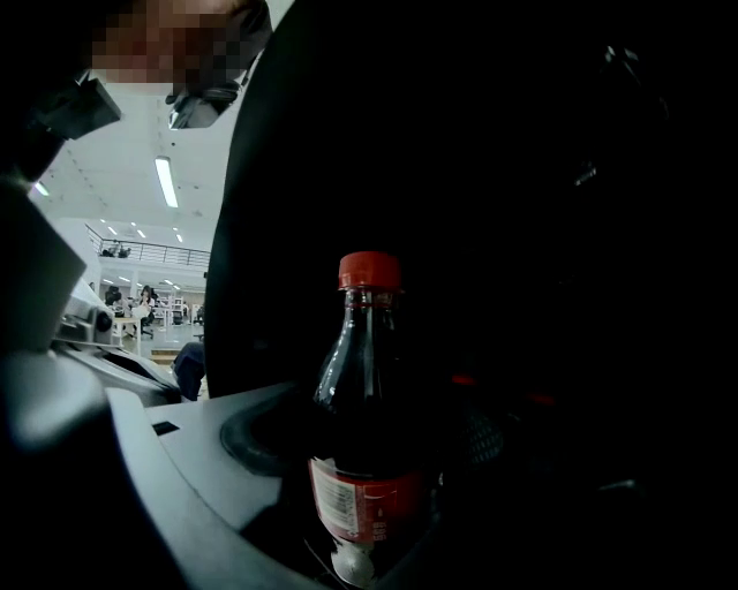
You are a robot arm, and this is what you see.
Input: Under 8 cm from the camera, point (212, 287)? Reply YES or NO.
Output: NO
